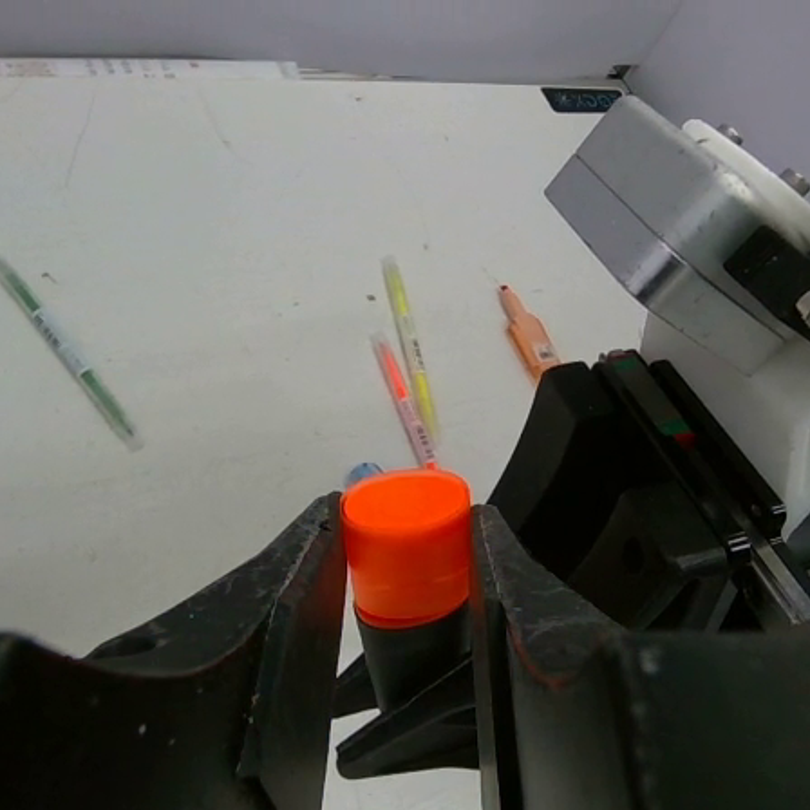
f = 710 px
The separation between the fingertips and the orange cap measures 15 mm.
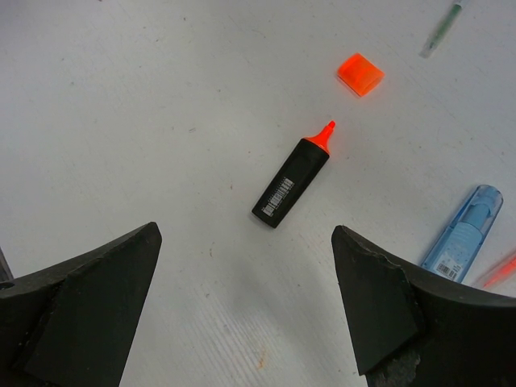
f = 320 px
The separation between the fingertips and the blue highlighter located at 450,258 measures 160 mm.
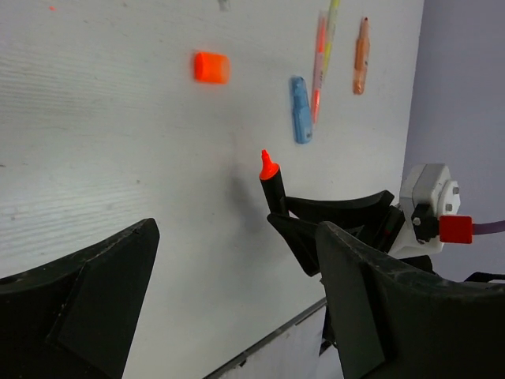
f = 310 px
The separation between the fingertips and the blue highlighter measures 285 mm.
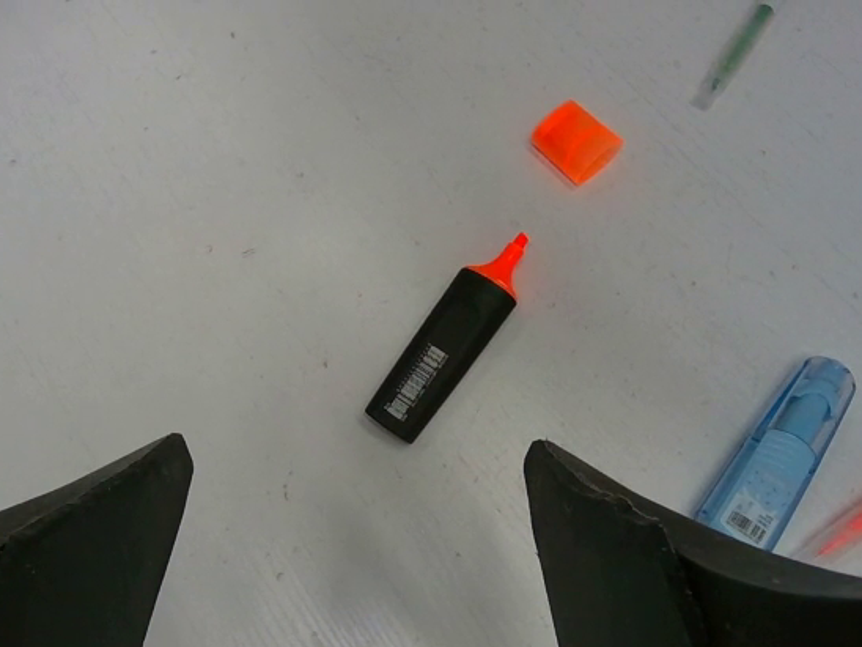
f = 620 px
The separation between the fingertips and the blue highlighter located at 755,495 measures 160 mm.
